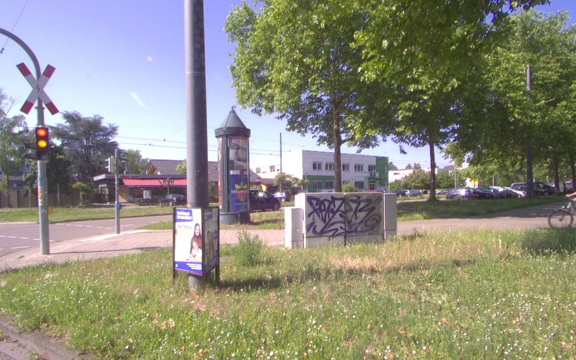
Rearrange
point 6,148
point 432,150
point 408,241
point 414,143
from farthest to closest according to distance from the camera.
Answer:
1. point 6,148
2. point 432,150
3. point 414,143
4. point 408,241

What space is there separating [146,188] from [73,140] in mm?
32318

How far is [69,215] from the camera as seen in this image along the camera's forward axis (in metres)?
20.8

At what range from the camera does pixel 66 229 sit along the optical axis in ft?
46.0

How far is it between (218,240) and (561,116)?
33.0 metres

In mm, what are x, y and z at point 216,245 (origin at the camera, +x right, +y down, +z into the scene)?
(-1079, 946, 4927)

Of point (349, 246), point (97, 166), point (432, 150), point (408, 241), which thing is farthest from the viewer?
point (97, 166)

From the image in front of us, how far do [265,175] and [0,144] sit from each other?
47.6 m

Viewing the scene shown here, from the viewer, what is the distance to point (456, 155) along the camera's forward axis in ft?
117

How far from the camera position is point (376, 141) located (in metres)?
28.2

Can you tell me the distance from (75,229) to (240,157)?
786 centimetres

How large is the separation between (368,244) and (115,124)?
73560 millimetres

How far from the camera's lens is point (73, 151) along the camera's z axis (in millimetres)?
64651

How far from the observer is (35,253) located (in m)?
8.43

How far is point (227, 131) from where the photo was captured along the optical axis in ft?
50.1

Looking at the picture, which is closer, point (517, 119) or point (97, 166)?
point (517, 119)

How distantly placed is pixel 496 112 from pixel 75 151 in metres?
70.3

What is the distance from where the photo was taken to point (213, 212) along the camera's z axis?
15.8 feet

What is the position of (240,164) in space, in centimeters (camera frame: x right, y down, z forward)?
(-222, -70, 1549)

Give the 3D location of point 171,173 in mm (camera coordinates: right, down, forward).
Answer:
(-19367, -1002, 54632)

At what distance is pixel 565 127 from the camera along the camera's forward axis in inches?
1107

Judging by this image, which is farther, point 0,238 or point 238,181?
point 238,181

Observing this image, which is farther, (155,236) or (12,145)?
(12,145)
